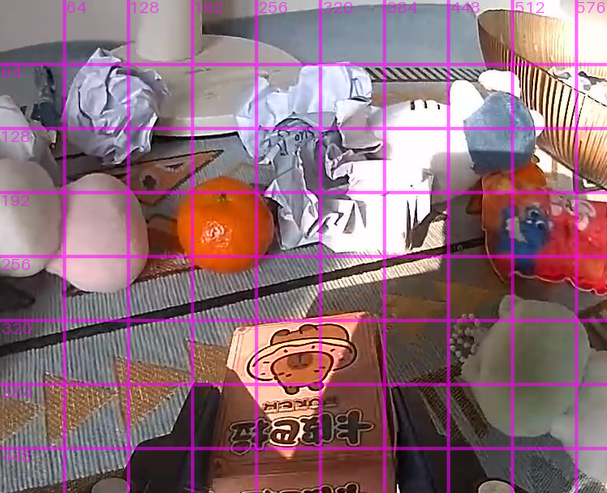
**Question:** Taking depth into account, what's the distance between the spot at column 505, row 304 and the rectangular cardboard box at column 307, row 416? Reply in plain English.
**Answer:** They're about 10.2 centimetres apart.

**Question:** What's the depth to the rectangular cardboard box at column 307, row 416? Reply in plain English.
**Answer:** Roughly 11.0 centimetres.

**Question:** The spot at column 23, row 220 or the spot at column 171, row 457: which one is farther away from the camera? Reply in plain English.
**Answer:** Probably the spot at column 23, row 220.

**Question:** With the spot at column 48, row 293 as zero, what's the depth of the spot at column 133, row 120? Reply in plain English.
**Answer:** 4.7 centimetres, approximately.

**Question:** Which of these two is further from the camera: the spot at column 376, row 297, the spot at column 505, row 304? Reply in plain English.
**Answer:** The spot at column 376, row 297, it's more distant.

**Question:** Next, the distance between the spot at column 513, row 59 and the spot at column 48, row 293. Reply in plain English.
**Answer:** Estimated: 28.2 centimetres.

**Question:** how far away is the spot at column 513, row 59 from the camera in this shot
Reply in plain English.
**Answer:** It's roughly 27.3 centimetres from the lens.

